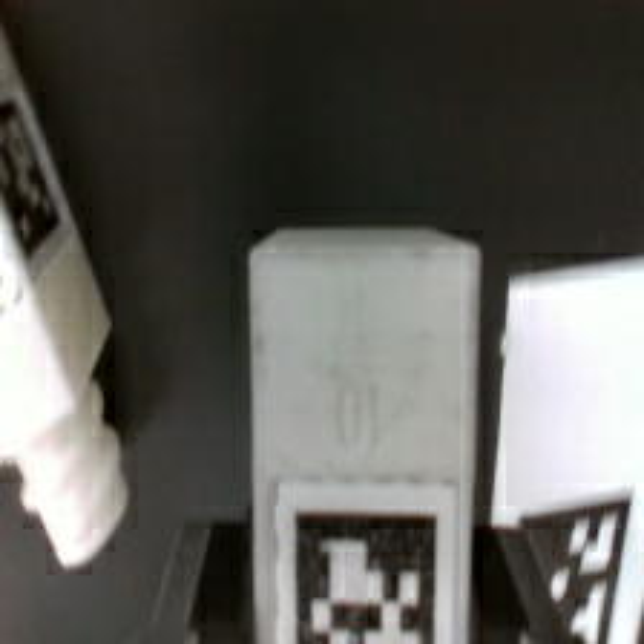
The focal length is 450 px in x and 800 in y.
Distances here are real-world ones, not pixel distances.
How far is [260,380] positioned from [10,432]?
7.5 cm

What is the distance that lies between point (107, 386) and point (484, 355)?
123 mm

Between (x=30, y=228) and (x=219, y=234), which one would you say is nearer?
(x=30, y=228)

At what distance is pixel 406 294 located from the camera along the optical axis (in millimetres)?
67

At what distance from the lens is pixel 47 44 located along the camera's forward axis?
0.119 meters

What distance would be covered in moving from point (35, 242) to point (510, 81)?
13.3 centimetres

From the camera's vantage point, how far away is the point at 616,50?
0.467 ft

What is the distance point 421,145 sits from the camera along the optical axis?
0.457 ft

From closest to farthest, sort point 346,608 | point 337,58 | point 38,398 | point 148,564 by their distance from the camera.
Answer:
point 346,608
point 38,398
point 337,58
point 148,564

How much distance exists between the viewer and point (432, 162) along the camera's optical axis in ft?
0.463

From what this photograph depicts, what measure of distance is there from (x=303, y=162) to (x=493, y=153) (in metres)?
0.060

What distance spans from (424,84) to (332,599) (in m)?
0.095

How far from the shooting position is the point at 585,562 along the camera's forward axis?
0.601 feet

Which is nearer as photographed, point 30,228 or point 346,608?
point 346,608

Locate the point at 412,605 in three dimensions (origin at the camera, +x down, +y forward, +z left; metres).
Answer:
(0.025, 0.071, -0.013)

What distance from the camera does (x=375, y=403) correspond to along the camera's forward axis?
68 mm

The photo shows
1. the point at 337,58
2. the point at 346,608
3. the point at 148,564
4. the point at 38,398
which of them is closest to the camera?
the point at 346,608

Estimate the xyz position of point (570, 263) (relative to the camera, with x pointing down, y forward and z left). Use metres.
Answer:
(-0.010, 0.155, -0.083)

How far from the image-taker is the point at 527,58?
0.139m

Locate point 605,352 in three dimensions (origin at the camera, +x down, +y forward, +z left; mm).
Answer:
(7, 164, -100)

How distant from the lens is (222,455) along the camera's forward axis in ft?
0.495

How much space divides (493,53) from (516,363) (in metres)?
0.061
